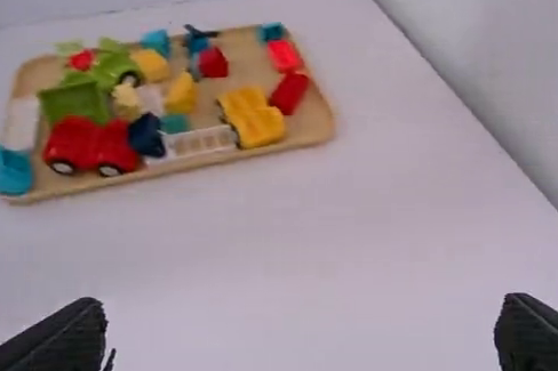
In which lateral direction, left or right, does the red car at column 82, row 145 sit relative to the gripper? Left, that's it.
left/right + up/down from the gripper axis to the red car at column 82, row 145 Shift 22.9 cm left and 11.9 cm down.
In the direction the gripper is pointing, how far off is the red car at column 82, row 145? 35.2 cm along the approach axis.
